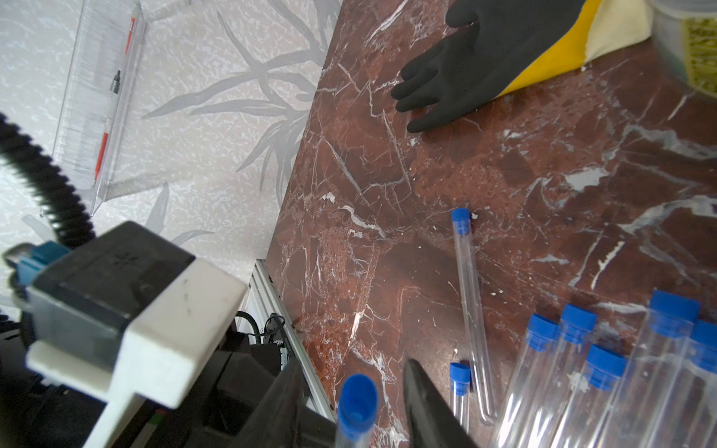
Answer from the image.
My camera shows the black glove @ (x=464, y=72); should I move up or down in this frame to point straight at it? Use a full sentence. -> Per the wrist feed, pointing the jaws at the black glove @ (x=464, y=72) needs a move up.
Which way should you move, and how far in each direction, so you point directly at the blue stopper @ (x=359, y=395) (m)? Use a full sentence. -> Aiming the tool tip at the blue stopper @ (x=359, y=395) without moving forward requires 0.003 m to the right and 0.009 m down.
How far do I need to slide sideways to line up with the black glove @ (x=464, y=72) (m)? Use a full sentence. -> In the left-right direction, the black glove @ (x=464, y=72) is displaced from the claw by 0.108 m to the right.
Suppose you drive the end effector forward by 0.1 m. Would you still come up short of the black glove @ (x=464, y=72)? (Y/N) -> Y
